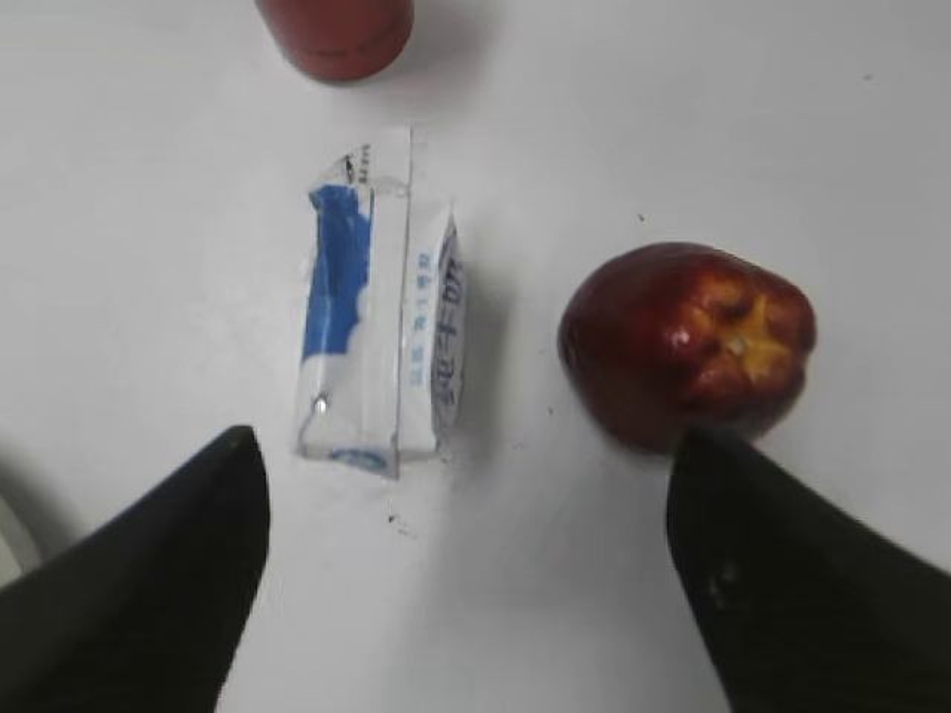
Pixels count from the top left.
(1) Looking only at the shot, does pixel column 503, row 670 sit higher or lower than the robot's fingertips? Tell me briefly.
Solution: In the shot, pixel column 503, row 670 appears lower than the robot's fingertips.
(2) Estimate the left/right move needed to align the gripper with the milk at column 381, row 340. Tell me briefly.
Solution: Approximately 1.8 centimeters to the left.
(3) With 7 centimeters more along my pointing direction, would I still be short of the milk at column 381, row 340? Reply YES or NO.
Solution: NO
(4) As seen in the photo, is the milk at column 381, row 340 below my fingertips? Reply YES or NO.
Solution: NO.
